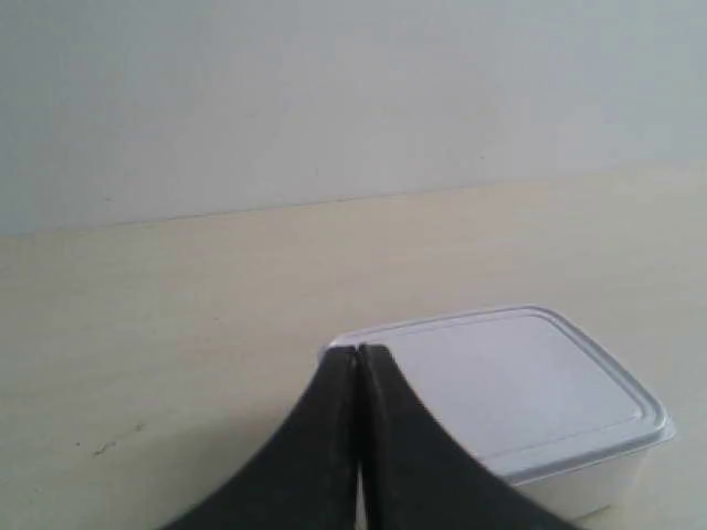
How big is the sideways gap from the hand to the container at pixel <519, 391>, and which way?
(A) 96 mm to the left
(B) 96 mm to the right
B
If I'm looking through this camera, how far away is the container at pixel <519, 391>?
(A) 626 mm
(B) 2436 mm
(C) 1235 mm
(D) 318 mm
D
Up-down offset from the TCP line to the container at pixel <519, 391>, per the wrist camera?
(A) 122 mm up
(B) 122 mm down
B
